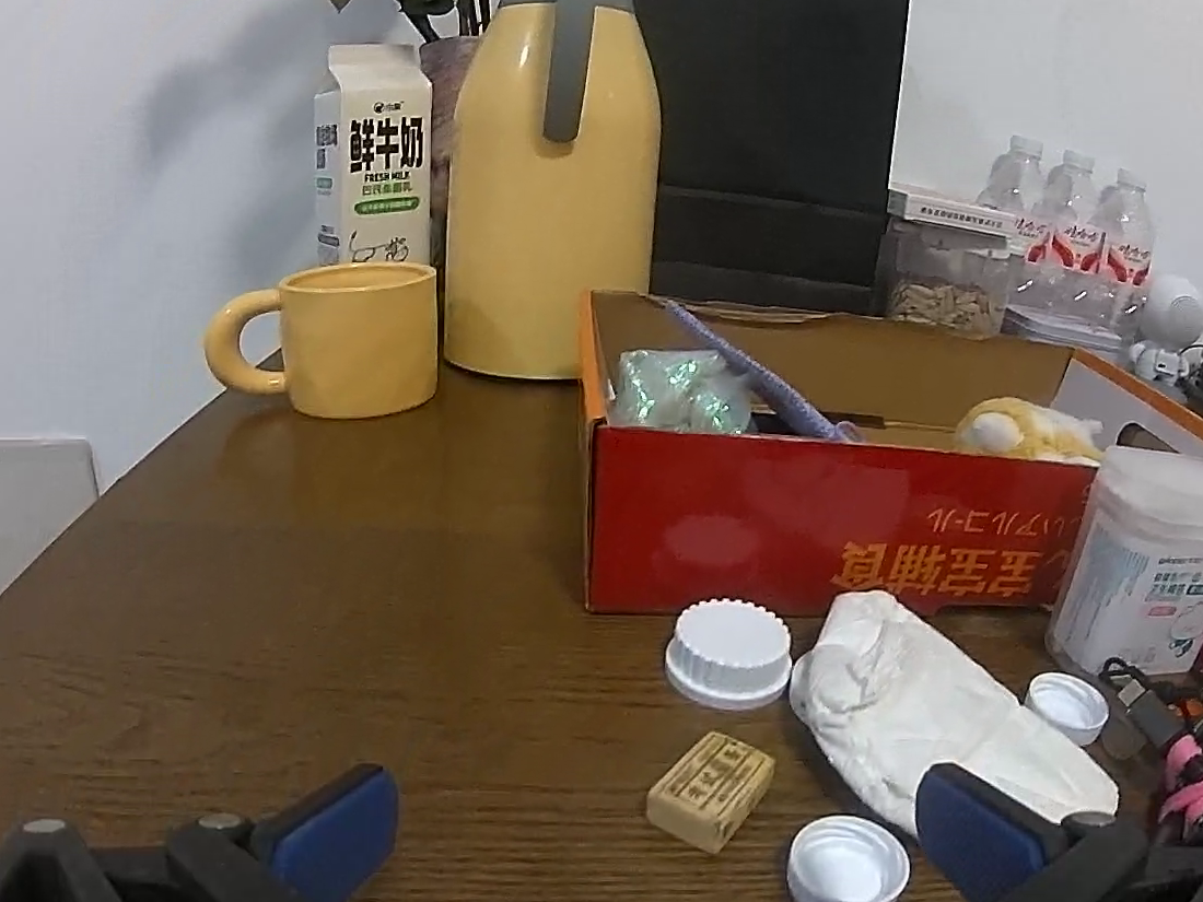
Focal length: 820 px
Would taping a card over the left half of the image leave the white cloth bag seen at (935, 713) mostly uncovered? yes
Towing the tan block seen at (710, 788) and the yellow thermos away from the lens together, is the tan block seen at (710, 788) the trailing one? yes
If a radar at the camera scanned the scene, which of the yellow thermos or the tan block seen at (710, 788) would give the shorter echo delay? the tan block
